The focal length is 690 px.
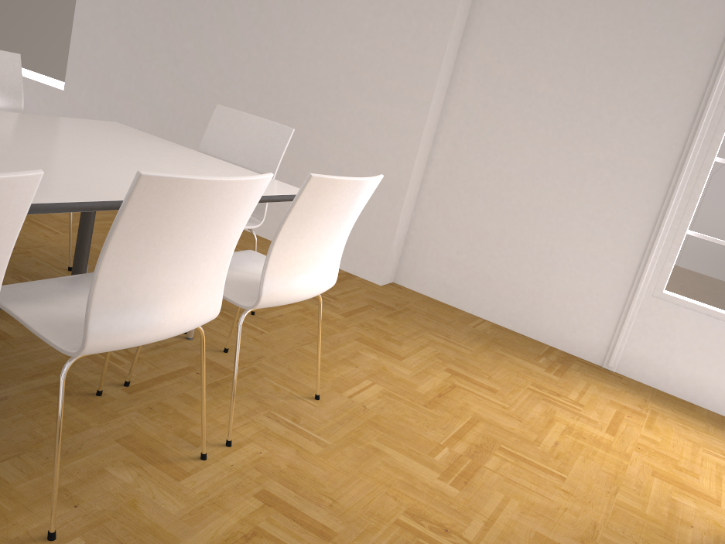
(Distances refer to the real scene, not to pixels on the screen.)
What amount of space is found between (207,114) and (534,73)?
233cm

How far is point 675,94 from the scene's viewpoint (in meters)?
3.67

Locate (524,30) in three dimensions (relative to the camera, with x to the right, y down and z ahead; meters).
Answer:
(0.95, -1.41, 4.00)

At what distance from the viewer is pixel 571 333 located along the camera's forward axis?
4.08 metres

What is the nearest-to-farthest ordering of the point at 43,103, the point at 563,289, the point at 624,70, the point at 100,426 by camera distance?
1. the point at 100,426
2. the point at 624,70
3. the point at 563,289
4. the point at 43,103

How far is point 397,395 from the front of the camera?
2928 mm

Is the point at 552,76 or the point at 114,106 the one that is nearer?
the point at 552,76

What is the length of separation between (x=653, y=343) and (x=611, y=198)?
0.85 meters

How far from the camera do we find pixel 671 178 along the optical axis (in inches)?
147

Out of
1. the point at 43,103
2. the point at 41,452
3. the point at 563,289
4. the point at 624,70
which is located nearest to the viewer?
the point at 41,452

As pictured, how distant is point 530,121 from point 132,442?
293 cm

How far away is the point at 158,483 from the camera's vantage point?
197 cm

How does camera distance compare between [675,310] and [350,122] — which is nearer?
[675,310]

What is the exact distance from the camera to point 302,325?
11.2 ft

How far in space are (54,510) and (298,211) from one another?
102 centimetres

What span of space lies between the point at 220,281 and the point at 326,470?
753mm

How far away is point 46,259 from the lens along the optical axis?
3.39 metres

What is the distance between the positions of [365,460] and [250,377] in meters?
0.64

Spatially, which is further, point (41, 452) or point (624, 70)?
point (624, 70)

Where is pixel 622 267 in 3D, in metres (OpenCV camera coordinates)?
(1.48, -0.03, 3.90)

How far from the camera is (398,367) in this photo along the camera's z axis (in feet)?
10.6

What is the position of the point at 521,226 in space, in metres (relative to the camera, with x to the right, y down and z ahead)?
(0.97, -0.28, 4.15)

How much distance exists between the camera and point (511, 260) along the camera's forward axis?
4207 mm
